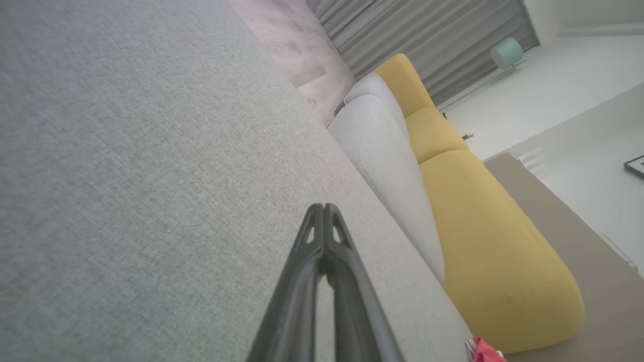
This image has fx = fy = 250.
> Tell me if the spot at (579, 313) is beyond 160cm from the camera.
no
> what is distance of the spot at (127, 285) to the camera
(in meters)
roughly 0.109m
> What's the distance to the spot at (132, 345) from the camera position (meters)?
roughly 0.102m
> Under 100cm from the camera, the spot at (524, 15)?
no
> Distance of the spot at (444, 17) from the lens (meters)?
roughly 2.881m
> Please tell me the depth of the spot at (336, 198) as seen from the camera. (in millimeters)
roughly 294mm
